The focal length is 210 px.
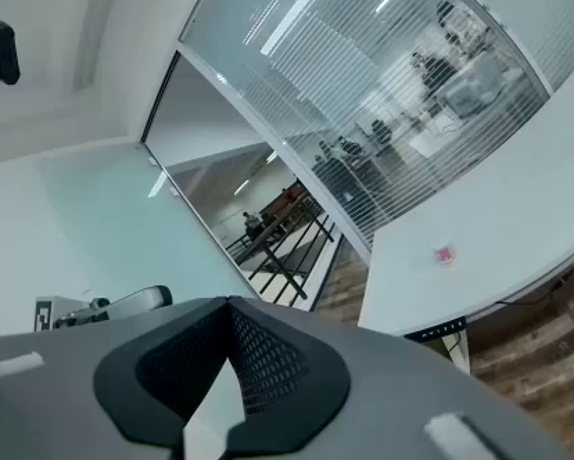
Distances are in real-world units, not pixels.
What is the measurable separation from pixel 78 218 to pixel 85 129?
86.2cm

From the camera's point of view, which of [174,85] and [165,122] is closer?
[174,85]

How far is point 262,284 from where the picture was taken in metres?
2.310

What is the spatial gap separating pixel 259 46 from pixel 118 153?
4.331ft

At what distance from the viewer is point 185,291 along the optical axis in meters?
1.230

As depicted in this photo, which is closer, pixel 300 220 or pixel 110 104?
pixel 110 104

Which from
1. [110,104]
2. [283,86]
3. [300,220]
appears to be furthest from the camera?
[300,220]

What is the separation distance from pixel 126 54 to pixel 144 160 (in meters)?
0.940

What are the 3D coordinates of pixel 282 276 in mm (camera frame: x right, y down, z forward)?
(-47, 543, 2485)

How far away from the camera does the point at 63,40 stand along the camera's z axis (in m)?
0.635

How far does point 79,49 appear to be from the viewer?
83.4 centimetres

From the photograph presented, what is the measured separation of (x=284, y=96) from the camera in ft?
2.893

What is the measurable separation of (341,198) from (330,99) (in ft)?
1.527

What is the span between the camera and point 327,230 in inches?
139.01

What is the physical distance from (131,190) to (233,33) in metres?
1.230

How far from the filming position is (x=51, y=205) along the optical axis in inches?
29.62

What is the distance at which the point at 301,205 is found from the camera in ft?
12.580

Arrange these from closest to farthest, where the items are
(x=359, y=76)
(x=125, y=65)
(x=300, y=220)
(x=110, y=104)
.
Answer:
(x=359, y=76) → (x=125, y=65) → (x=110, y=104) → (x=300, y=220)

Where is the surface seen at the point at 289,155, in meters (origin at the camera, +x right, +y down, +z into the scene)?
(0.019, -0.360, 0.994)

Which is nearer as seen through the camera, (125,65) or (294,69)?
(294,69)

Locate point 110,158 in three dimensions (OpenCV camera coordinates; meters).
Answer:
(-1.313, -0.512, 1.148)

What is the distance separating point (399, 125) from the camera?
788 millimetres

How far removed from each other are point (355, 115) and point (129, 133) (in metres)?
1.791
